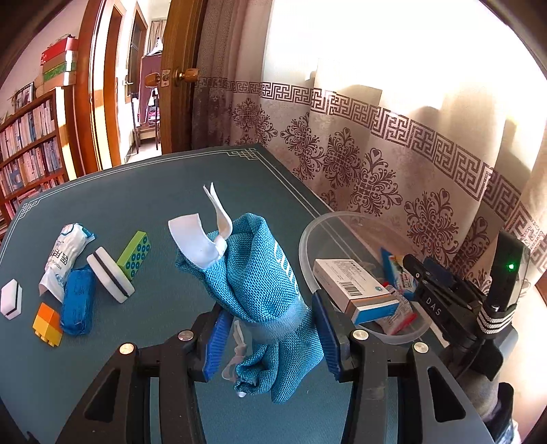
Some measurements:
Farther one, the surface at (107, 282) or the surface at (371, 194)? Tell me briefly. Looks like the surface at (371, 194).
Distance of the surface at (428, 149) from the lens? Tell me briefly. Around 24.0 cm.
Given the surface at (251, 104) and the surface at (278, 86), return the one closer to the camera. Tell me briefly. The surface at (278, 86) sits closer.
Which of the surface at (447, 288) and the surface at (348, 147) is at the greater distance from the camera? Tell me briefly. The surface at (348, 147) is the more distant one.
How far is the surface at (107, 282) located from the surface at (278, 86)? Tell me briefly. Close to 54.8 cm.
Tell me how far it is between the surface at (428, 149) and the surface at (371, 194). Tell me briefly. Straight line: 13.3 cm.
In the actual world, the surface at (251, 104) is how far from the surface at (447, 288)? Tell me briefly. My estimate is 82.3 cm.
